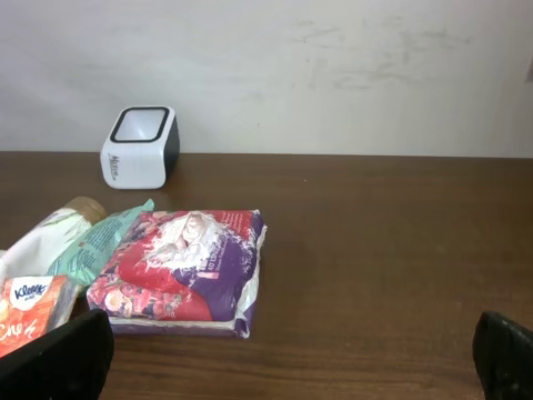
Euclidean distance to the orange packet @ <33, 309> from fingertips:
26 cm
tool tip to the mint-green packet @ <83, 259>:
28 cm
